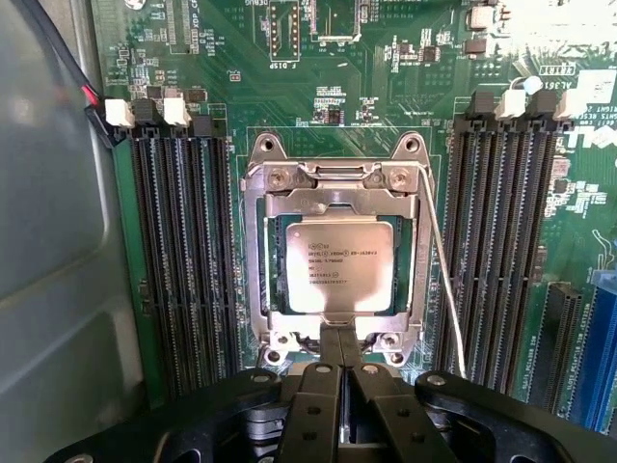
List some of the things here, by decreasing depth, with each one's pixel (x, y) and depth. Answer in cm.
1. blue expansion slot: [598, 368]; 16.4 cm
2. black memory slot: [171, 227]; 15.8 cm
3. black expansion slot: [561, 314]; 15.5 cm
4. black memory slot: [197, 201]; 15.3 cm
5. silver CPU processor: [339, 266]; 15.2 cm
6. metal CPU socket: [335, 264]; 15.2 cm
7. black memory slot: [477, 213]; 15.0 cm
8. black memory slot: [513, 217]; 15.0 cm
9. black memory slot: [140, 149]; 14.8 cm
10. black memory slot: [219, 155]; 14.8 cm
11. black memory slot: [459, 168]; 14.6 cm
12. black memory slot: [507, 162]; 14.4 cm
13. black memory slot: [493, 148]; 14.2 cm
14. black memory slot: [545, 143]; 14.0 cm
15. black cable: [45, 19]; 11.5 cm

